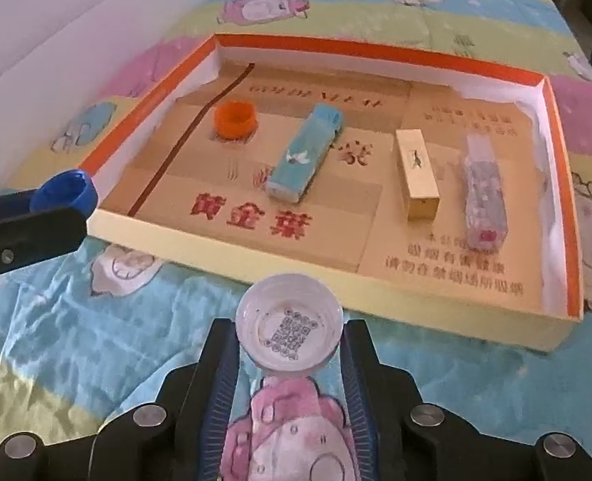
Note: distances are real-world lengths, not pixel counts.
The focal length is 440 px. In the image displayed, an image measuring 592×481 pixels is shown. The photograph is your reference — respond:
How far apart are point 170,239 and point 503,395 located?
18.3 cm

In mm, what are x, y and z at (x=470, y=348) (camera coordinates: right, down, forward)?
(84, 53, 195)

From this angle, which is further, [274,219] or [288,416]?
[274,219]

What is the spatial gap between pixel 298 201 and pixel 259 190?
0.091 ft

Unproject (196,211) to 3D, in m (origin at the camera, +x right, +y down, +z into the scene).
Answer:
(-0.062, -0.018, 0.269)

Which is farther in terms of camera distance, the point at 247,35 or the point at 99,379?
the point at 247,35

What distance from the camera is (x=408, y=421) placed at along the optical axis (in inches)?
2.92

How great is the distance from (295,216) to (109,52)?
0.312 m

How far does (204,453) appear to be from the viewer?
0.232 ft

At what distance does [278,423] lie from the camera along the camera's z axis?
0.601 ft

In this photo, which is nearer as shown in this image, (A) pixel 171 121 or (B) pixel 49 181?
(B) pixel 49 181

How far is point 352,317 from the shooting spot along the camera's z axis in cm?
21.4

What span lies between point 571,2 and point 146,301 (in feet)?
8.099

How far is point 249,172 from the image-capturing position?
283mm

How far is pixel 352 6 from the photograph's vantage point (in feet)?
1.564

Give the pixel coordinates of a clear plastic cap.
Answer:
[290,335]

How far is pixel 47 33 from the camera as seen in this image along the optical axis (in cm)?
32.3

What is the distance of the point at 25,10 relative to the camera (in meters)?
0.289
